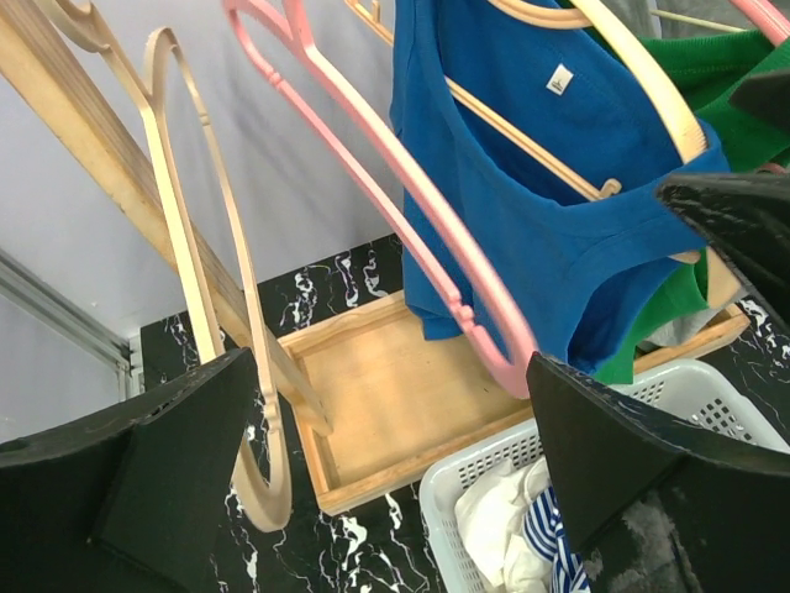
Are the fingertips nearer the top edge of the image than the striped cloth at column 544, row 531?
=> Yes.
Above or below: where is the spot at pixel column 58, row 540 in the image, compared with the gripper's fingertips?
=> Below.
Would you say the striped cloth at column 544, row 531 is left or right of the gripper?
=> Right.
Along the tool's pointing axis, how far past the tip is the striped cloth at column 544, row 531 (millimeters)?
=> 47 mm.
